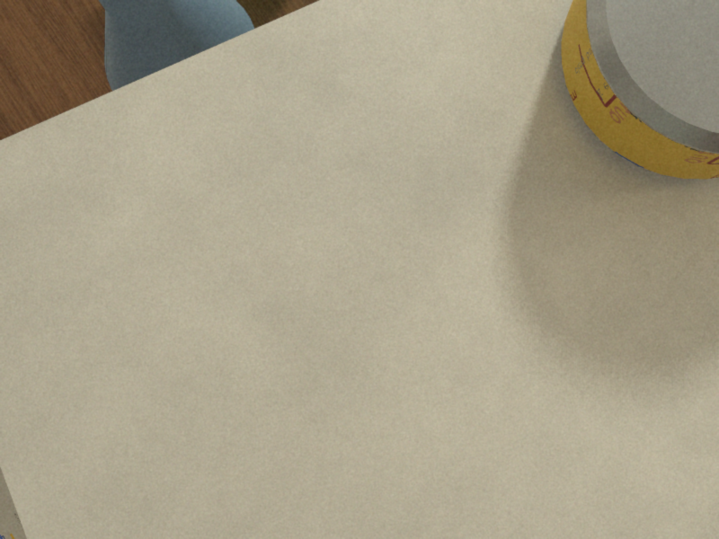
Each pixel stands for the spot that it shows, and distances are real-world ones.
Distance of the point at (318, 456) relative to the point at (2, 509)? 1.117 metres
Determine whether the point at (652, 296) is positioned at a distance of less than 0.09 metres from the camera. no
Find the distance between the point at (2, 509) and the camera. 1.086 metres
